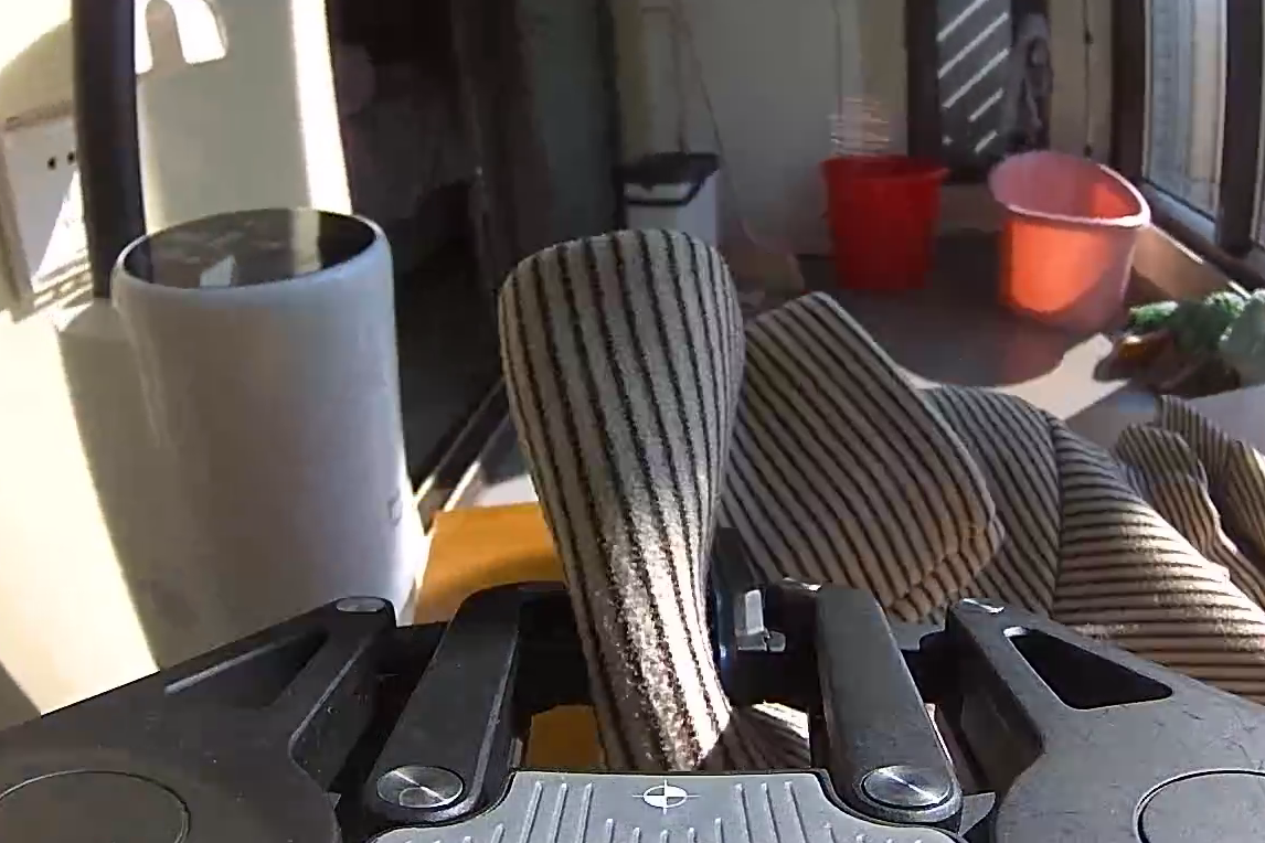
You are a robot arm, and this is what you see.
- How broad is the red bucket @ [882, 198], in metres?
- Around 0.289 metres, I'd say.
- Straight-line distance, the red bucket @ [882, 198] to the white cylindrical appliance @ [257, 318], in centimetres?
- The distance is about 200.5 centimetres.
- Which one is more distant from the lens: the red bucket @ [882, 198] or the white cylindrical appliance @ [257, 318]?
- It's the red bucket.
